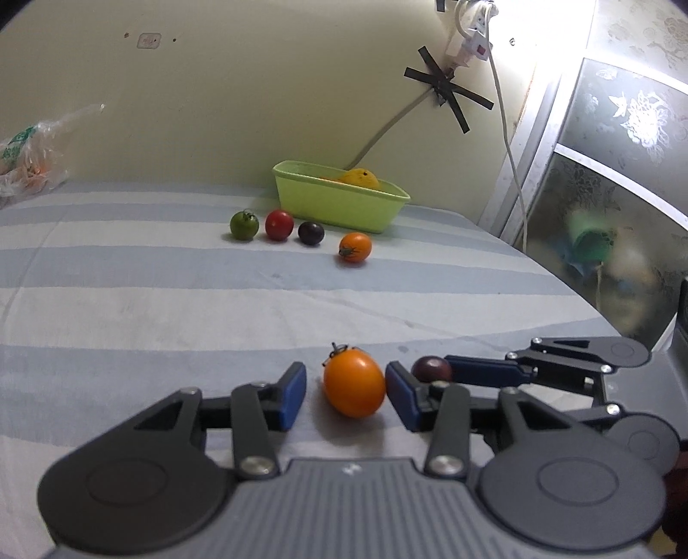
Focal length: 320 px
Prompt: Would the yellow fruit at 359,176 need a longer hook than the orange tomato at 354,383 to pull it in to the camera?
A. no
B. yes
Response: B. yes

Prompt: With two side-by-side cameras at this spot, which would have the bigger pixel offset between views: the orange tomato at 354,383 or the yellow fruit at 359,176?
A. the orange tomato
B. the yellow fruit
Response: A. the orange tomato

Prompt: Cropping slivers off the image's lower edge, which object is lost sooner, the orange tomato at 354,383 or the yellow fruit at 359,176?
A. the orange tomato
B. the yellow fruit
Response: A. the orange tomato

